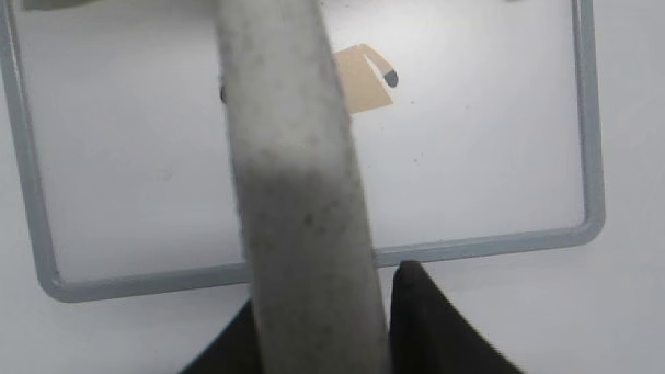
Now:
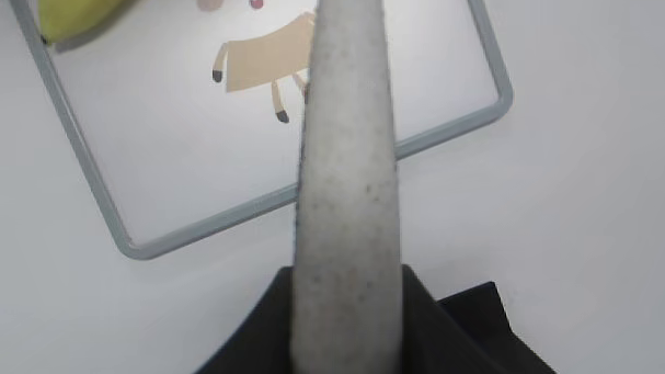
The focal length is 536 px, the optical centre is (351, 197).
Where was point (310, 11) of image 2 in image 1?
[368, 44]
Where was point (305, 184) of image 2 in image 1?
moved
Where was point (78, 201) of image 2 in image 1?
[4, 206]
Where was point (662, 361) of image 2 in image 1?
out of view
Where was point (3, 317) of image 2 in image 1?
out of view
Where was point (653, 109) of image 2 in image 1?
out of view
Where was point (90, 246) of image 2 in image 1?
[6, 266]
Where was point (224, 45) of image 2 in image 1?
hidden
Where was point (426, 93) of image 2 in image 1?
[492, 189]
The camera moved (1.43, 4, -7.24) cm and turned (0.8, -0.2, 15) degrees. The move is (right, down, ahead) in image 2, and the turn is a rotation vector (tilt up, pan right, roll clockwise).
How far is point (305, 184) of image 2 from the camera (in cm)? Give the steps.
In image 1: it moved, so can't triangulate
Estimated depth ≈ 9.3 cm
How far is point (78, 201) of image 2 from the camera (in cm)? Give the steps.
In image 1: (4, 206)
Lens distortion: small
Corrected for the turn = (4, 206) rotated by (-0.8, 0.2, -15) degrees = (21, 303)
Disparity in y = 303 - 201 = 102 px
Pixels from centre = 303 - 197 = 106 px
Depth = (focal length × move down - pixels from centre × move ahead) / disparity = (536 × 4 - 106 × (-7.24)) / 102 = (2144 - (-767.44)) / 102 = 2911.44 / 102 = 28.5 cm
